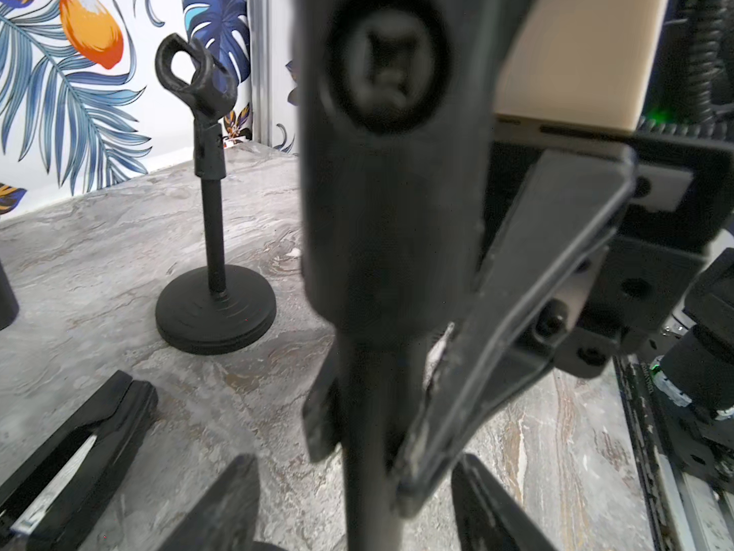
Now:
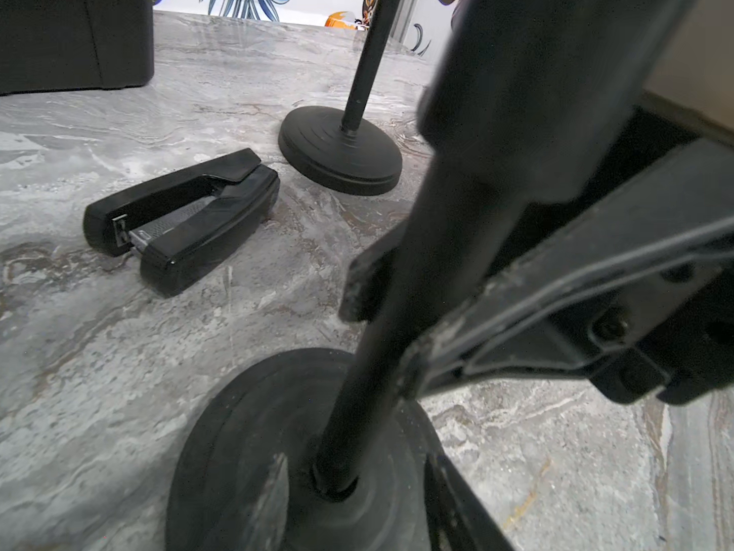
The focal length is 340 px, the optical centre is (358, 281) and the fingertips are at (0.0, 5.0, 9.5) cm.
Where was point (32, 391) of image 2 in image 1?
out of view
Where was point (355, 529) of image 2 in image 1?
out of view
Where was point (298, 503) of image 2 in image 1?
out of view
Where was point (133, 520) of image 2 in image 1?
out of view
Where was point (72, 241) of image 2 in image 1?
out of view
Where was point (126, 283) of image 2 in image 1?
out of view
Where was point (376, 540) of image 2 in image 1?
out of view
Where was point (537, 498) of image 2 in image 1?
out of view
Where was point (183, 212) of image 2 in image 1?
[64, 473]
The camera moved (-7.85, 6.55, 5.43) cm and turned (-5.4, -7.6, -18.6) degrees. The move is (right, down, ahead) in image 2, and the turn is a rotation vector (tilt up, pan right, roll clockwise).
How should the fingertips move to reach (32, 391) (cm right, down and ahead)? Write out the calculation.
In image 1: out of view, so can't triangulate
Estimated depth ~ 12.8 cm
Right of the camera ~ -12.3 cm
Down from the camera ~ 3.9 cm
From the fingertips = (right, down, depth) - fingertips = (-12.3, 3.9, 12.8) - (0.0, 5.0, 9.5) = (-12.3, -1.1, 3.3) cm
Would the fingertips close on that exact spot? no
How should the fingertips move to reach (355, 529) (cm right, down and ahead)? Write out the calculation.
In image 1: out of view, so can't triangulate
Estimated depth ~ 11.7 cm
Right of the camera ~ -0.1 cm
Down from the camera ~ 8.0 cm
From the fingertips = (right, down, depth) - fingertips = (-0.1, 8.0, 11.7) - (0.0, 5.0, 9.5) = (-0.1, 3.0, 2.2) cm
Would the fingertips close on that exact spot? no
